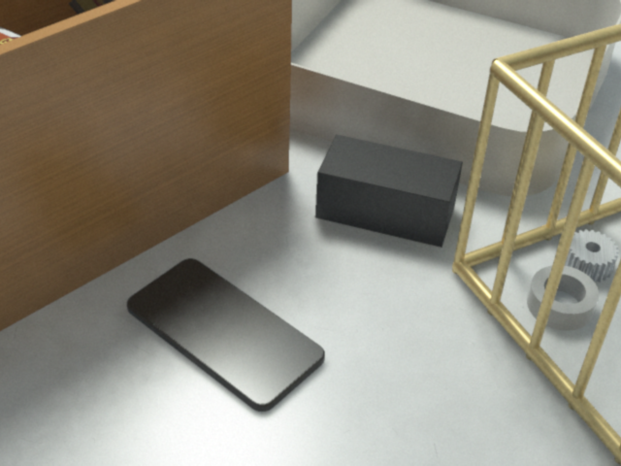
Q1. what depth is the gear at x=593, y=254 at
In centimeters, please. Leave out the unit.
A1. 74.5

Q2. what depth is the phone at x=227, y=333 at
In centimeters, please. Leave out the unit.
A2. 69.0

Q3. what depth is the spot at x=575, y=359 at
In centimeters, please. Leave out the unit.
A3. 69.2

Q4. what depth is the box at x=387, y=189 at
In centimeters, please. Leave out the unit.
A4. 75.2

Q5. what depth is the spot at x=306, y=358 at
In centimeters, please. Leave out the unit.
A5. 67.5

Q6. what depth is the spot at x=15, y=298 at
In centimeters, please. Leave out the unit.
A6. 68.8

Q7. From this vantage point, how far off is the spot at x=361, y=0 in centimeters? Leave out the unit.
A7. 106.4

